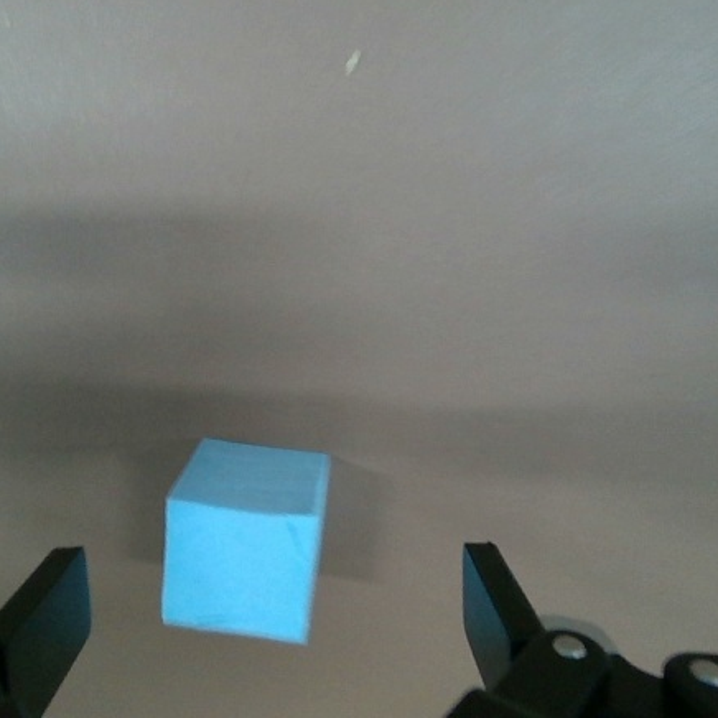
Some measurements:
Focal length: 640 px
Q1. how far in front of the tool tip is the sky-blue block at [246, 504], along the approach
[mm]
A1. 77 millimeters

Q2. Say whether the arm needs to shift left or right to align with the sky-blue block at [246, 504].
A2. left

